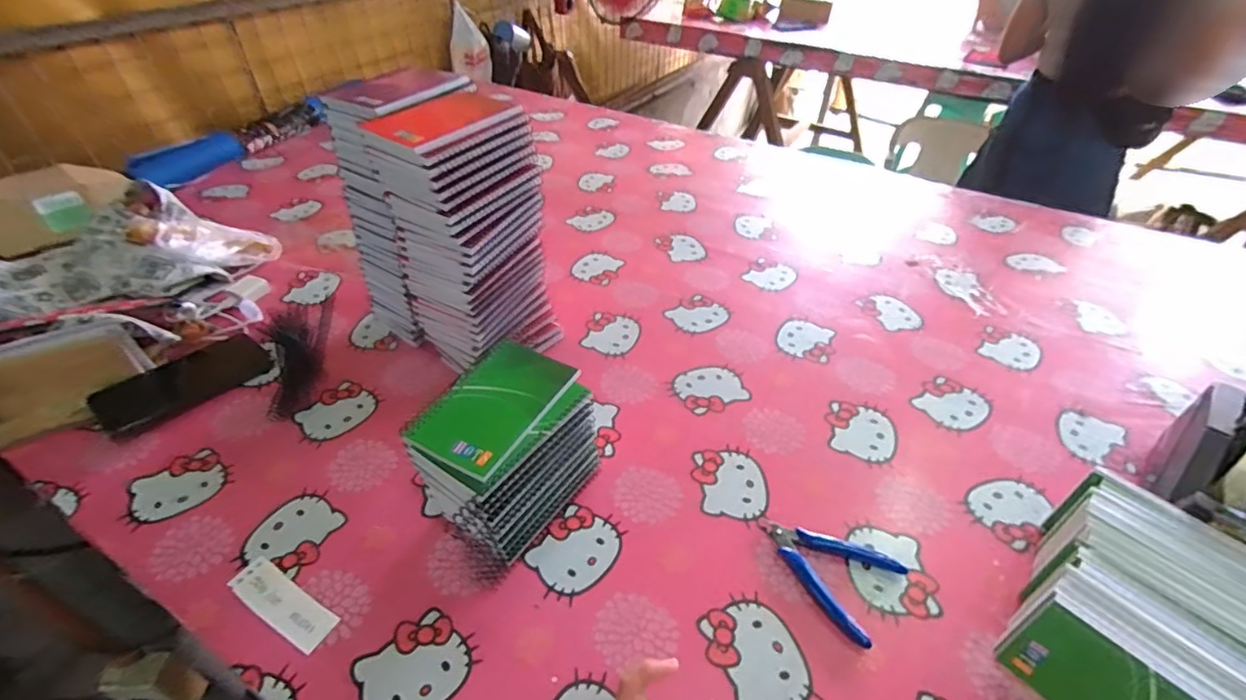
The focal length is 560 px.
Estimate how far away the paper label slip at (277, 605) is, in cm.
46.7
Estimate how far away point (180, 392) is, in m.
0.633
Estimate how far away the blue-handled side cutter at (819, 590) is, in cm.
49.2
